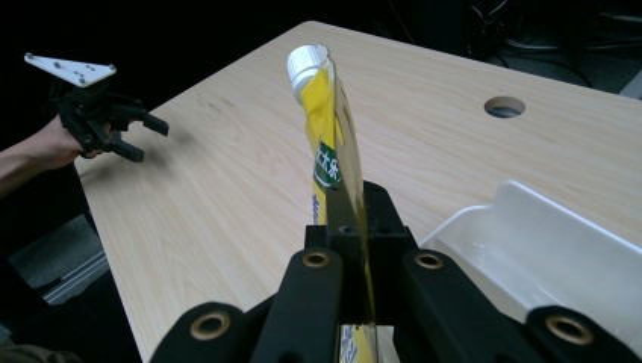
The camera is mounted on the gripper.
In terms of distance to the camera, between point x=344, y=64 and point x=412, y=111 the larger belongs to point x=344, y=64.
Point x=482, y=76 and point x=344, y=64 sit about 24.2 centimetres from each other.
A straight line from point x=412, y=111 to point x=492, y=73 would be 13.9 centimetres long.
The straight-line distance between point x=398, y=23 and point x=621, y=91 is 94.6 centimetres.
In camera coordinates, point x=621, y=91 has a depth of 130.1 centimetres.
